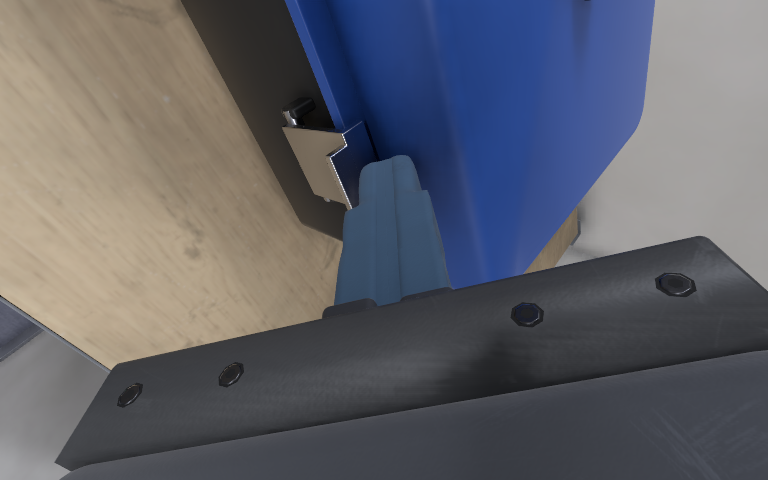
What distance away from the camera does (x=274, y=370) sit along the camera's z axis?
0.065 meters

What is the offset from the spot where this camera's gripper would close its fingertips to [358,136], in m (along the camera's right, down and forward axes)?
(-0.014, -0.020, 0.008)

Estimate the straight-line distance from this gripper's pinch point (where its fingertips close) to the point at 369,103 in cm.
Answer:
3.5

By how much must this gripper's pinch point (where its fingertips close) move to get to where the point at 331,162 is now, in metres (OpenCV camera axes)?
(-0.024, -0.008, 0.003)

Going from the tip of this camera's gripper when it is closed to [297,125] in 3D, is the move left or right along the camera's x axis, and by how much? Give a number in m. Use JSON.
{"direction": "left", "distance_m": 0.043}

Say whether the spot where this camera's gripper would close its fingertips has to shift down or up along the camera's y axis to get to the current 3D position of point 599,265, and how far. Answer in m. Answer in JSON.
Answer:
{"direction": "down", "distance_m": 0.027}

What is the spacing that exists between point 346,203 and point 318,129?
3.4 centimetres

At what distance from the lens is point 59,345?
126.5 cm

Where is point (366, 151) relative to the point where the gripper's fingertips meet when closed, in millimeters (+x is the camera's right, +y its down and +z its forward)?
(-10, -15, 13)

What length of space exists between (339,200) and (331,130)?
1.61 inches

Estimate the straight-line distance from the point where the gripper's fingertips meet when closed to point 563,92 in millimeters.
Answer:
99

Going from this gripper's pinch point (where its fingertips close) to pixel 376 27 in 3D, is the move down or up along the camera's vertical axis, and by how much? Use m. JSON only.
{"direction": "up", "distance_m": 0.049}

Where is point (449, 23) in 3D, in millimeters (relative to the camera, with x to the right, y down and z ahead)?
(20, -66, 118)

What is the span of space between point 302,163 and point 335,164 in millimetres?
46

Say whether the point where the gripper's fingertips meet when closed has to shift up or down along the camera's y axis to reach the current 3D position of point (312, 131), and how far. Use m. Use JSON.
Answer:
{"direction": "up", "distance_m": 0.024}

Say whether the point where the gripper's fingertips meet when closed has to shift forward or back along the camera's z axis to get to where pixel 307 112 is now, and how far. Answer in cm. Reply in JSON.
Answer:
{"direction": "forward", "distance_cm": 3.3}

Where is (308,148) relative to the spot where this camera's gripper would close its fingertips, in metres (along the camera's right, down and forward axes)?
(-0.038, -0.020, 0.029)

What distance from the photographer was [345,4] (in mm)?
133

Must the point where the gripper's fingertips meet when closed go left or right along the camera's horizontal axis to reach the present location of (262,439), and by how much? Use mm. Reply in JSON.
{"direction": "left", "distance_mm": 21}

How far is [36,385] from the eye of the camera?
3.760 ft
